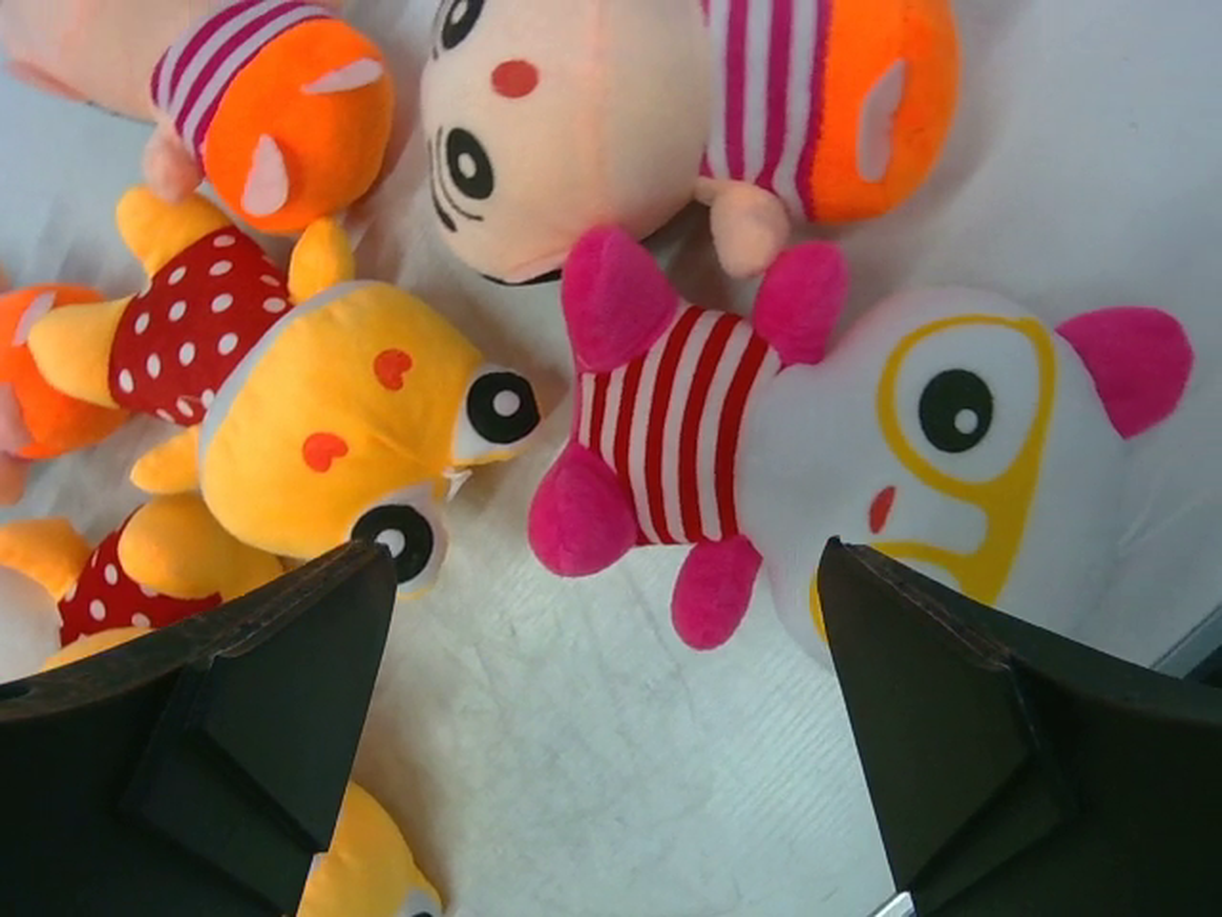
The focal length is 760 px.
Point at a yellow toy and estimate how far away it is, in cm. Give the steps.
Pixel: (333, 402)
Edge pixels: (202, 497), (354, 280)
Span in the image = √((354 − 202)² + (497 − 280)²) = 265 px
Actual span ≈ 9.6 cm
Distance from the camera = focal length × actual span / span in the image = 760 × 9.6 / 265 = 27.5 cm
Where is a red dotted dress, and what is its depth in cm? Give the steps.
Pixel: (214, 300)
Edge pixels: (129, 407), (257, 245)
Span in the image = √((257 − 129)² + (407 − 245)²) = 206 px
Actual span ≈ 8.7 cm
Distance from the camera = focal length × actual span / span in the image = 760 × 8.7 / 206 = 32.1 cm
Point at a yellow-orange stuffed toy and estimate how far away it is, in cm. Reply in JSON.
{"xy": [44, 421], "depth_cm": 33.4}
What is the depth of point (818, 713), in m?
0.293
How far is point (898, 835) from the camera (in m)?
0.113
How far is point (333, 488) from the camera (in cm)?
25.7
